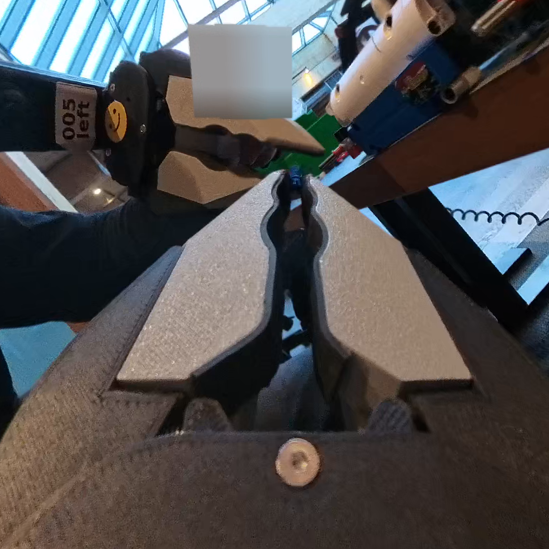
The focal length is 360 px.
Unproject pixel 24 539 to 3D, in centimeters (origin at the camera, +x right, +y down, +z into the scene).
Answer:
(-2.9, 3.0, 5.1)

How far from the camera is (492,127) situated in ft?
0.415

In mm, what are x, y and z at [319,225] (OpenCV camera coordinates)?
(14, -16, 103)

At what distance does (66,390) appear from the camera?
0.069 m

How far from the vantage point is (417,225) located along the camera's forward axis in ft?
3.292

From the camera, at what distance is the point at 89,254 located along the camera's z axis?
39.8 centimetres

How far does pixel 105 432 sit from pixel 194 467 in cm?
1.7

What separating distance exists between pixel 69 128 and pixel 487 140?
22.4 centimetres

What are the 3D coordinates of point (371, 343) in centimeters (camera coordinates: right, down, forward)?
(1.9, 1.2, 7.3)

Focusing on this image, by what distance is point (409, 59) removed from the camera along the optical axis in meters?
0.137

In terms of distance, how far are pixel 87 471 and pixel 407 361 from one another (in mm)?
53

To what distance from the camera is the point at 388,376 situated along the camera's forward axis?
0.223 feet

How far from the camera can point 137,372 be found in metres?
0.071

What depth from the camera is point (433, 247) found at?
1112mm

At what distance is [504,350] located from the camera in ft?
0.232
